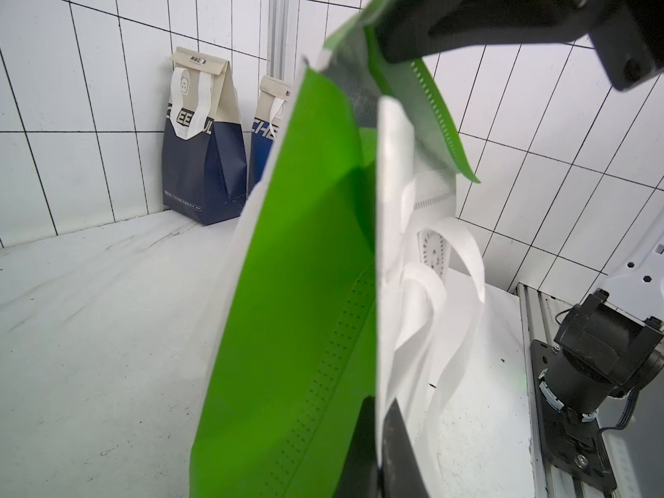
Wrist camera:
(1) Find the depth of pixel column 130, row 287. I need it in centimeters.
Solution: 40.0 centimeters
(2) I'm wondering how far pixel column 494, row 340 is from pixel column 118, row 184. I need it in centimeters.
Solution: 70.6 centimeters
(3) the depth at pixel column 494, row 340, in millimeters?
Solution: 412 millimeters
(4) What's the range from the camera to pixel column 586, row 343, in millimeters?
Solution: 275 millimeters
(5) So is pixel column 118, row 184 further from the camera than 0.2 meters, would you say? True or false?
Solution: True
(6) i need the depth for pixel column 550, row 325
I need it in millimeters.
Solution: 462 millimeters
